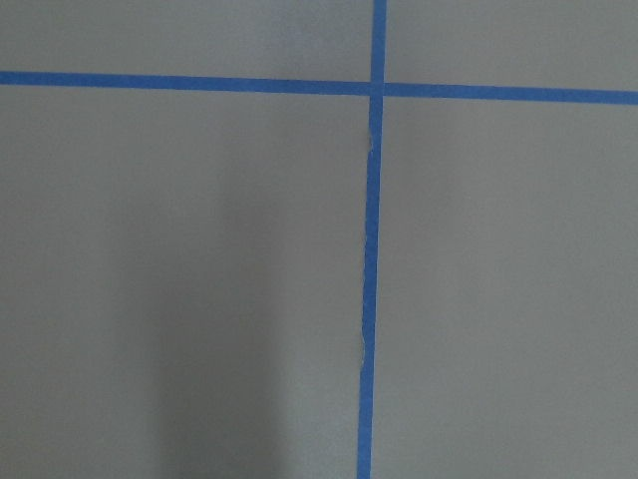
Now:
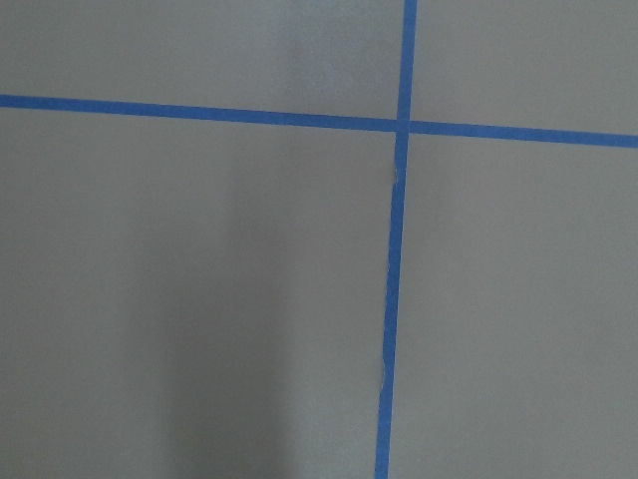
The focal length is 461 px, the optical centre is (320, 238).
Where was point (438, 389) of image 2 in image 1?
[421, 365]
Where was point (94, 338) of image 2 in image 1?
[58, 325]
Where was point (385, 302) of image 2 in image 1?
[363, 277]
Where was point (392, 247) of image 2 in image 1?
[369, 219]
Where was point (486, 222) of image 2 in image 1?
[468, 188]
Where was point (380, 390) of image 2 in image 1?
[360, 368]
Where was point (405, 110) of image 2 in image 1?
[379, 72]
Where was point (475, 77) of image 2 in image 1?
[452, 34]
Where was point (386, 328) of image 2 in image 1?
[365, 304]
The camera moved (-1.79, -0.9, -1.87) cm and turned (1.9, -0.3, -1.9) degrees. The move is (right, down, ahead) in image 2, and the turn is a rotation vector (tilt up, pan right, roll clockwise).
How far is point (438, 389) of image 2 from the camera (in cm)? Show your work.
Same point in image 1: (421, 365)
Lens distortion: small
Without the rotation = (421, 365) rotated by (-1.9, 0.3, 1.9) degrees = (420, 385)
Disparity in x = 420 - 438 = -18 px
Pixels from centre = 420 - 320 = 100 px
Depth = (focal length * move right - pixels from centre * move ahead) / disparity = (461 * (-1.79) - 100 * (-1.87)) / (-18) = (-825.19 - (-187)) / (-18) = -638.19 / (-18) = 35.5 cm
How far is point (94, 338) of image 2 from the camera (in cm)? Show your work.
Same point in image 1: (58, 325)
Lens distortion: small
Without the rotation = (58, 325) rotated by (-1.9, 0.3, 1.9) degrees = (56, 332)
Disparity in x = 56 - 94 = -38 px
Pixels from centre = 56 - 320 = -264 px
Depth = (focal length * move right - pixels from centre * move ahead) / disparity = (461 * (-1.79) - (-264) * (-1.87)) / (-38) = (-825.19 - 493.68) / (-38) = -1318.87 / (-38) = 34.7 cm
